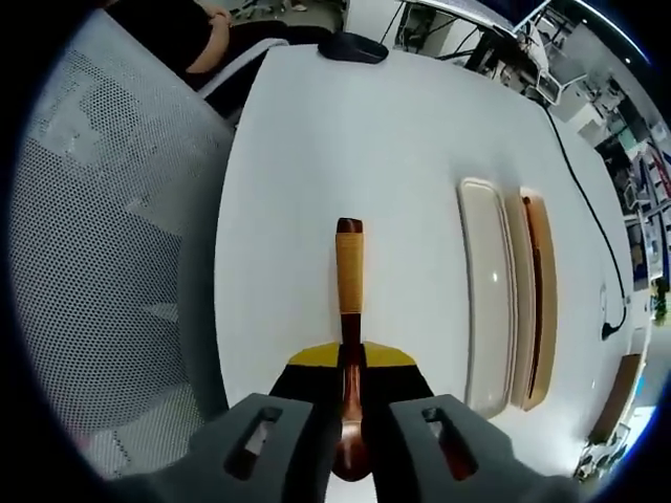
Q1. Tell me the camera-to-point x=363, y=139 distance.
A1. 0.195 meters

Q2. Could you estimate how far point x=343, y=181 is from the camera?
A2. 0.181 meters

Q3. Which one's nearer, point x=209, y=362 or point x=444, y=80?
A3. Point x=209, y=362

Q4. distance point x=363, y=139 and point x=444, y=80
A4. 0.215 meters

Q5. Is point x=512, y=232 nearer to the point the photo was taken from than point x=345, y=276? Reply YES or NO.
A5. NO

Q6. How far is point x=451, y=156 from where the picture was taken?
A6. 0.202 meters

